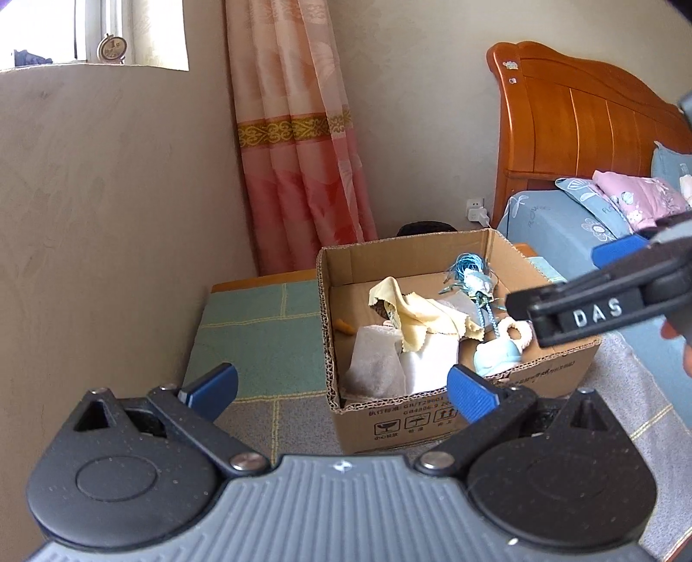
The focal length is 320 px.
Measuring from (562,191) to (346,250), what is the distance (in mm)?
1133

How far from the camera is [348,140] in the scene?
2.830ft

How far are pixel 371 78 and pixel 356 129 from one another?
20.7 centimetres

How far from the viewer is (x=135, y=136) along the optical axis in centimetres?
27.3

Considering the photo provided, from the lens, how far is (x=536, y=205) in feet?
3.06

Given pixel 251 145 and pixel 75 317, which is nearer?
pixel 75 317

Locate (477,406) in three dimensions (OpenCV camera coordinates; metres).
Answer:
(0.050, 0.043, 0.106)

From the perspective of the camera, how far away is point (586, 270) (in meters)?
0.69

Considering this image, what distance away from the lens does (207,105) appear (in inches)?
19.89

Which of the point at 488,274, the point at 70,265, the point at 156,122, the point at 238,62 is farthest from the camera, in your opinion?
the point at 238,62

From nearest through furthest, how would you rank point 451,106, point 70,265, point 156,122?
point 70,265 → point 156,122 → point 451,106

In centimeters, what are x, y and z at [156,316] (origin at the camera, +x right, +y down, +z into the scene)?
(-20.6, 2.8, 31.4)

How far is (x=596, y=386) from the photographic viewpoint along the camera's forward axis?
26.1cm

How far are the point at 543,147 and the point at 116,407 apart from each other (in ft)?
4.42

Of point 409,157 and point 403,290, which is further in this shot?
point 409,157

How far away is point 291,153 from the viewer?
2.413 feet

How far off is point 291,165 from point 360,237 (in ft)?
0.99

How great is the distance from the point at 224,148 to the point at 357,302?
0.47m

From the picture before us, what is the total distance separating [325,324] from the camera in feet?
0.95

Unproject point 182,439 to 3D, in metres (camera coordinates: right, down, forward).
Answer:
(-0.041, 0.039, 0.069)

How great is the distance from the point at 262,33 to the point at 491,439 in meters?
0.85

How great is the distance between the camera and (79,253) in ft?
0.63

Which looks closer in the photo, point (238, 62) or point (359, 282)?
point (359, 282)
